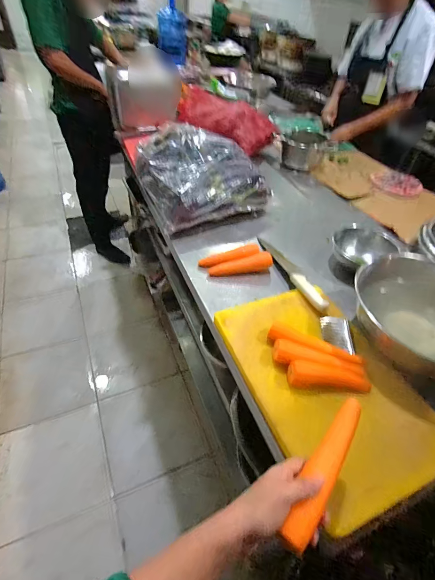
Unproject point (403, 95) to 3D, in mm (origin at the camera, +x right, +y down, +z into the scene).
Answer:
(900, -942, 1486)

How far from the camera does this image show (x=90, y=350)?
5.230 ft

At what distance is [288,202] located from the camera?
1198mm

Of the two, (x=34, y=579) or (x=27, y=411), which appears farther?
(x=27, y=411)

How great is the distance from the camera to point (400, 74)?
4.730ft

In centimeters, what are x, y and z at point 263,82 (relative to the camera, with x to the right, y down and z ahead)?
(30.5, -137.9, 204.8)

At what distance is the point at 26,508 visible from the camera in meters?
1.167

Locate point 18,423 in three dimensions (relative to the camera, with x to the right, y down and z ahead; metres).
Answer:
(-0.896, 0.604, 1.390)

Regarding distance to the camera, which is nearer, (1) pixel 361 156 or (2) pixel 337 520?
(2) pixel 337 520

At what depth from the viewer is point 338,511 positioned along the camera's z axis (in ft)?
1.534

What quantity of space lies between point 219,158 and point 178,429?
1.149 meters

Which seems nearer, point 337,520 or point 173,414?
point 337,520

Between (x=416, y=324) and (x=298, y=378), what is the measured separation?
1.056 feet

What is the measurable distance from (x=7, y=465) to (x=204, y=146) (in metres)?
1.472

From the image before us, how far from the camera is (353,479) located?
0.503 meters

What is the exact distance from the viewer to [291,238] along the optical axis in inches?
40.96

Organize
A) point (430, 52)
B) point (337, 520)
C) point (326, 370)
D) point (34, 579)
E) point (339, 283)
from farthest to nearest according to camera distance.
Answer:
1. point (430, 52)
2. point (34, 579)
3. point (339, 283)
4. point (326, 370)
5. point (337, 520)

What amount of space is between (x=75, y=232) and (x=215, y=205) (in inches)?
74.48

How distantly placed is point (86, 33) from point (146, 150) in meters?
1.227

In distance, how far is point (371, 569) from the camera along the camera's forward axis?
0.688 m

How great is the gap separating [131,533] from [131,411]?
0.462 metres

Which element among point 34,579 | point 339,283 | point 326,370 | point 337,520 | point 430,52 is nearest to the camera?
point 337,520

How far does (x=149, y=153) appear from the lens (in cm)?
105.8
